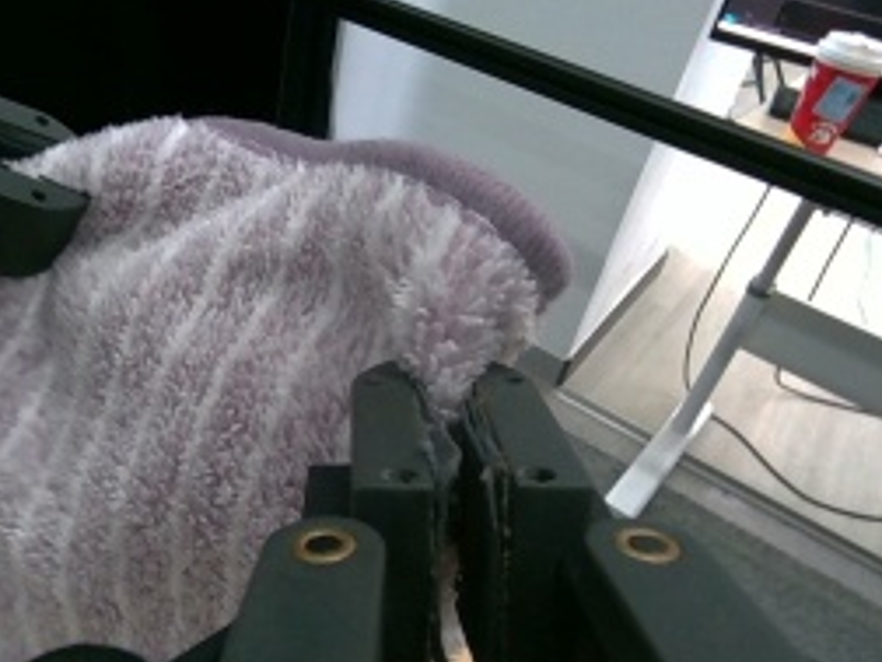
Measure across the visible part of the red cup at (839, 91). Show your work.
Real size ≈ 8.2 cm
Endpoints: (810, 73), (864, 107)
Size in pixels = √((864 - 810)² + (107 - 73)²) = 64 px
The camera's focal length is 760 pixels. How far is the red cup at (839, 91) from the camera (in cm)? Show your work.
Distance from the camera = focal length × real size / size in pixels = 760 × 8.2 / 64 = 97.4 cm
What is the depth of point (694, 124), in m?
0.824
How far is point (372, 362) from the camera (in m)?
0.113
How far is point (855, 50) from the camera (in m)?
0.936
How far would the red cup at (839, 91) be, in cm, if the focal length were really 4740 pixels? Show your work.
Distance from the camera = focal length × real size / size in pixels = 4740 × 8.2 / 64 = 607.3 cm
